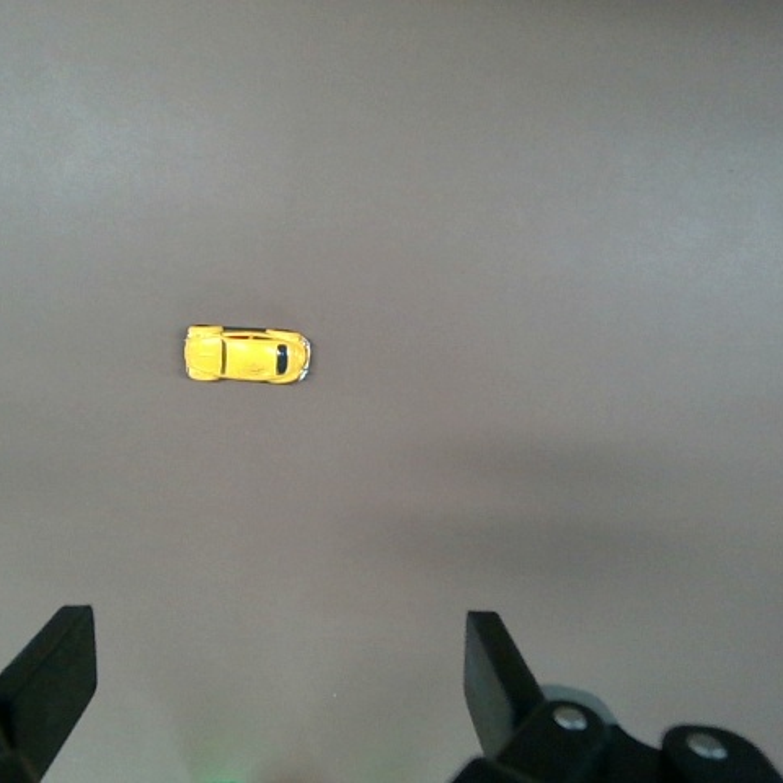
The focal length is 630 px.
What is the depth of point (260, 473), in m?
0.592
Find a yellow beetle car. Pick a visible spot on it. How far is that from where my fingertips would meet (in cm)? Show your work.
Where the fingertips would meet: pixel (285, 623), depth ≈ 16.4 cm
Yellow beetle car: pixel (219, 351), depth ≈ 53.5 cm
Forward = object depth − fingertip depth = 53.5 − 16.4 = 37.1 cm
Right of the fingertips ≈ -8.0 cm
Down from the fingertips ≈ -9.6 cm
Total distance = √(forward² + right² + down²) = √(37.1² + (-8.0)² + (-9.6)²) = 39.1 cm
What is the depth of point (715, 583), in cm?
61.5
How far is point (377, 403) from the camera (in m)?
0.579
